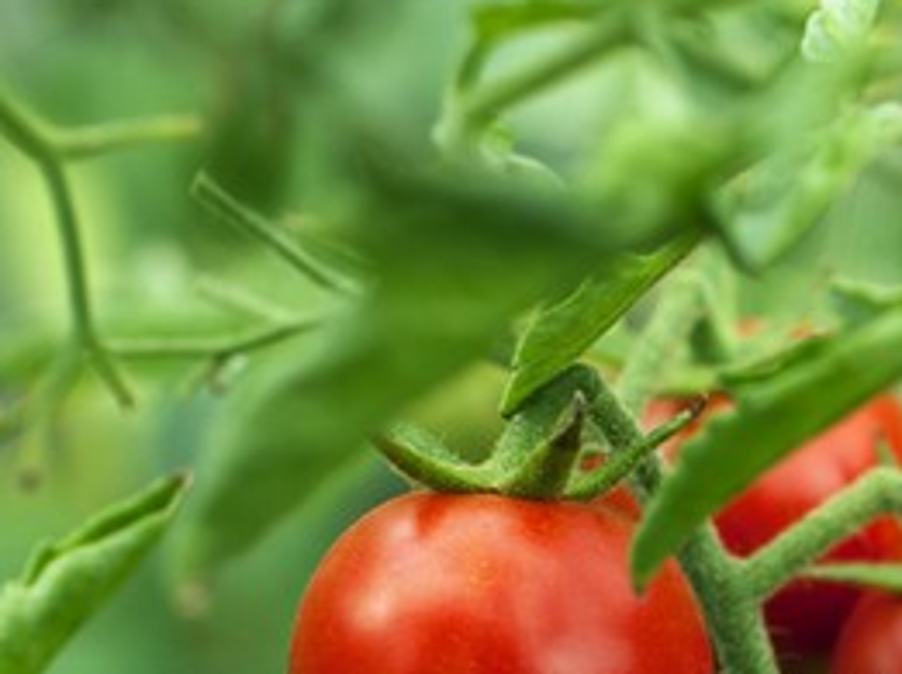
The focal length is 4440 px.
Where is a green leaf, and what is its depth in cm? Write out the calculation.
Position in the image: (381, 350)
Edges: (174, 551), (547, 202)
Size in the image = sqrt((547 - 174)^2 + (551 - 202)^2) = 511 px
Physical size ≈ 3.9 cm
Depth = focal length * physical size / size in the image = 4440 * 3.9 / 511 = 33.9 cm
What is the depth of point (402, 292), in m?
0.337
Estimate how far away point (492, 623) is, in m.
0.435
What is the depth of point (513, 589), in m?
0.437
